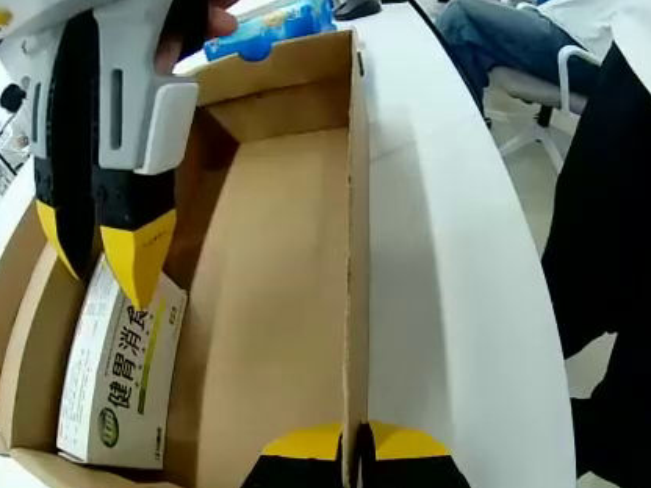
Please tell me the depth of the surface at column 244, row 57 as seen from the camera. -> 234 millimetres
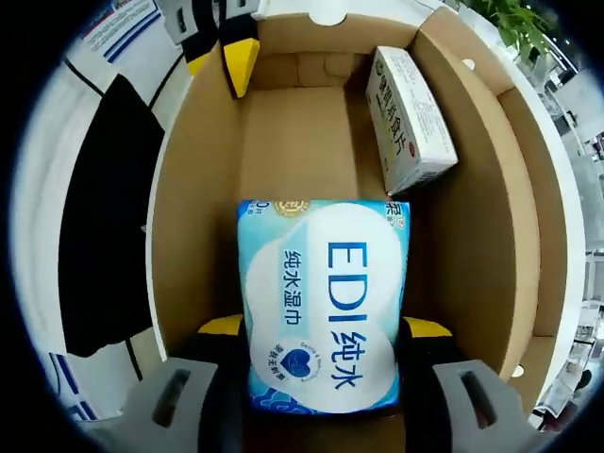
Please tell me the depth of the surface at column 464, row 278 as seen from the camera. -> 95 millimetres
